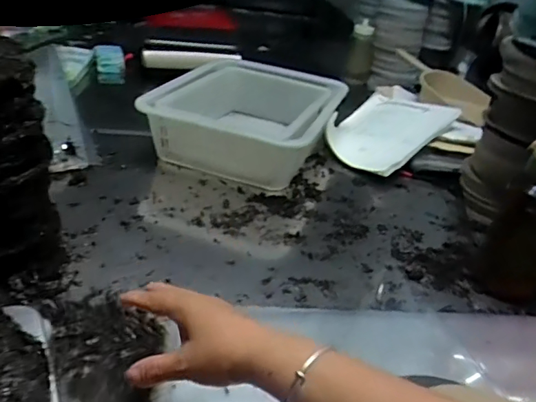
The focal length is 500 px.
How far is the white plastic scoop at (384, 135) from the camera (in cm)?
117.3
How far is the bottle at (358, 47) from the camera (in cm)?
159.2
